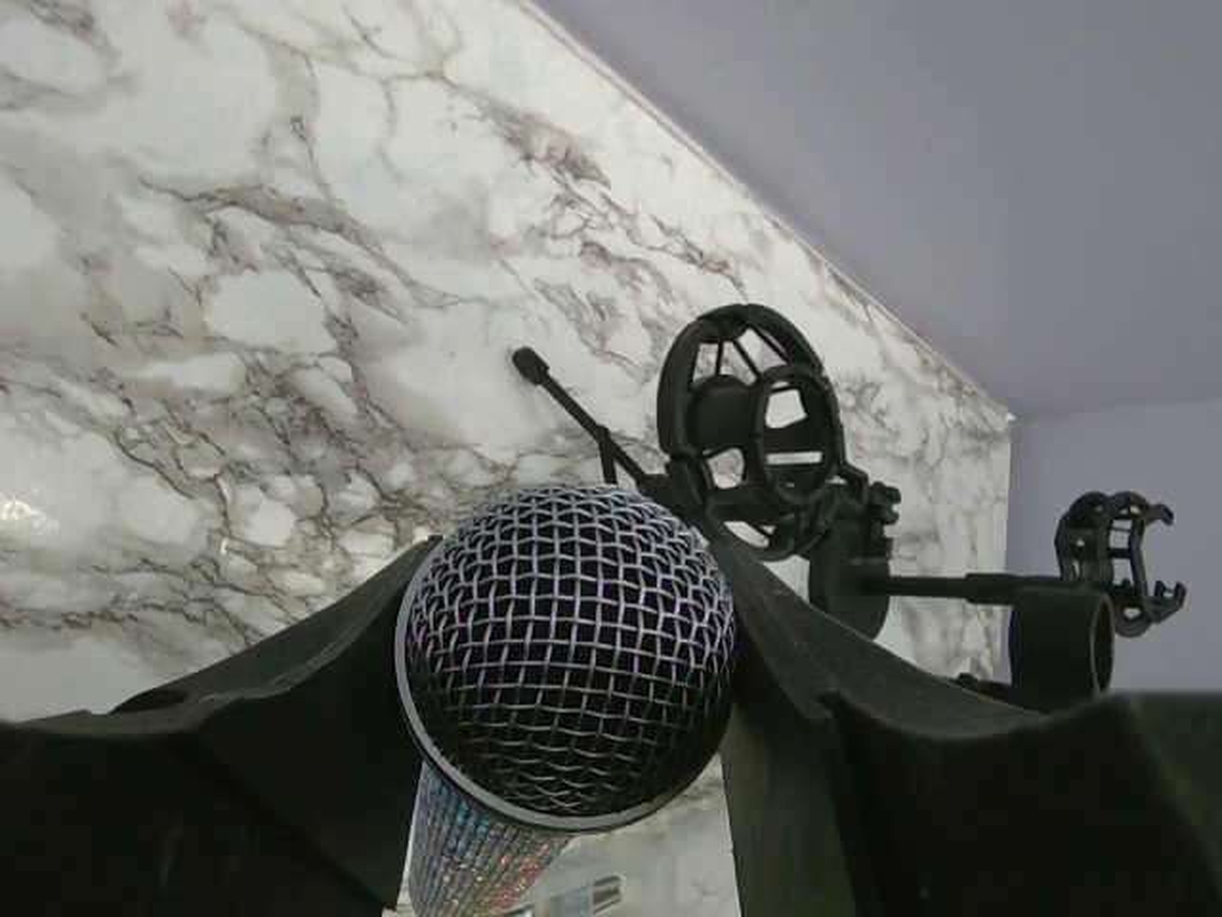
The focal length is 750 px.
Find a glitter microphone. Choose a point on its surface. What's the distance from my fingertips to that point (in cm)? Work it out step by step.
Where the fingertips would meet: pixel (584, 562), depth ≈ 14.9 cm
Glitter microphone: pixel (568, 669), depth ≈ 9.7 cm
Ahead = object depth − fingertip depth = 9.7 − 14.9 = -5.2 cm
Right of the fingertips ≈ 0.0 cm
Down from the fingertips ≈ 0.7 cm
Distance = √(ahead² + right² + down²) = √((-5.2)² + 0.0² + 0.7²) = 5.2 cm
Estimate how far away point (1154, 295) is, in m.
0.650
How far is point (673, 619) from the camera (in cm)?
10.3
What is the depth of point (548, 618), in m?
0.098
